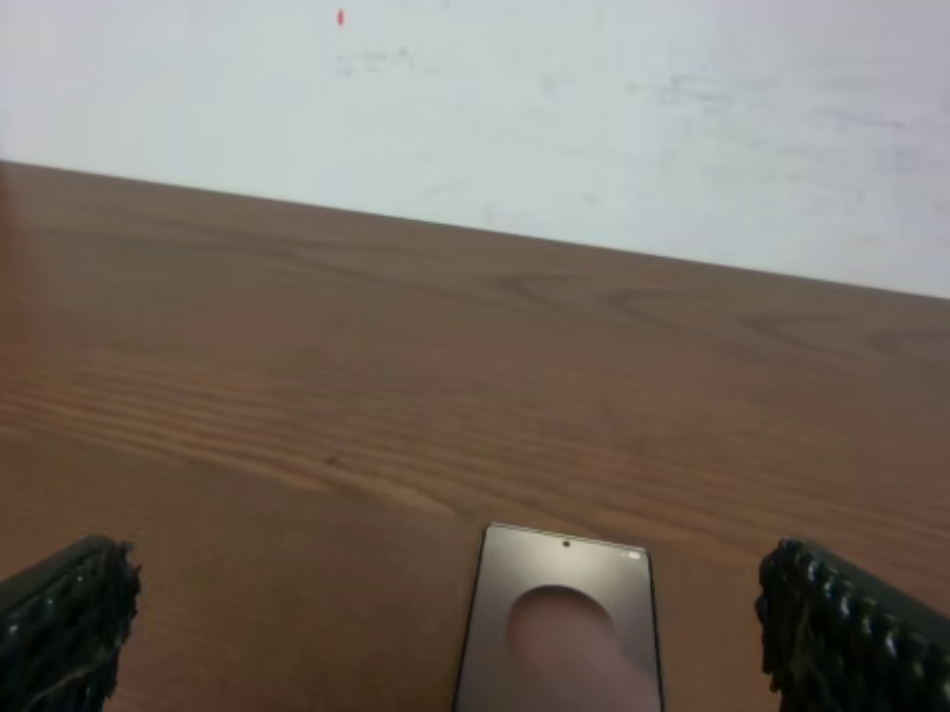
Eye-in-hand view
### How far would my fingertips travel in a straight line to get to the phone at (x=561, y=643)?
19.0 centimetres.

